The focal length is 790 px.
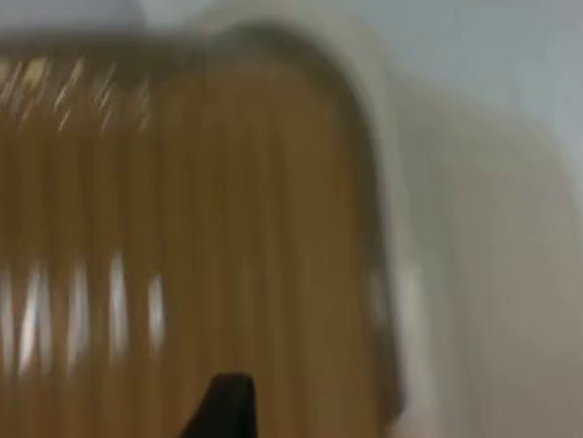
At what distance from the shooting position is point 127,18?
567 millimetres

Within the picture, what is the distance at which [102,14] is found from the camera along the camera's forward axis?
57.3cm

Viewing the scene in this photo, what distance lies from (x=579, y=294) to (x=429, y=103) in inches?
4.19

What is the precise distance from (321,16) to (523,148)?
5.71 inches

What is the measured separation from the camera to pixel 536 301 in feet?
0.95

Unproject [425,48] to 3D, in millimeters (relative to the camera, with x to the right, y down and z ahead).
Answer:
(59, -76, 350)

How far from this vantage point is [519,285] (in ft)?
0.97

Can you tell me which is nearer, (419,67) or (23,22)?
(419,67)

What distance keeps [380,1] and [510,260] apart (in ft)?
0.48

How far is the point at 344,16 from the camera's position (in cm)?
39.2

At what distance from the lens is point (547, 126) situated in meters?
0.30

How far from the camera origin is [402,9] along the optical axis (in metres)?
0.36

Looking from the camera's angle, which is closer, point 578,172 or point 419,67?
point 578,172

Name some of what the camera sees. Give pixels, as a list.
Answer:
- brown lid (93, 271)

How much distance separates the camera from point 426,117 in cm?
34.2

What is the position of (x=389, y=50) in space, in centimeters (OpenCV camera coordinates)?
(4.6, -7.8, 36.6)

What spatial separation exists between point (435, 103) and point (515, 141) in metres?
0.04

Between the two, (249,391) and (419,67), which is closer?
(249,391)
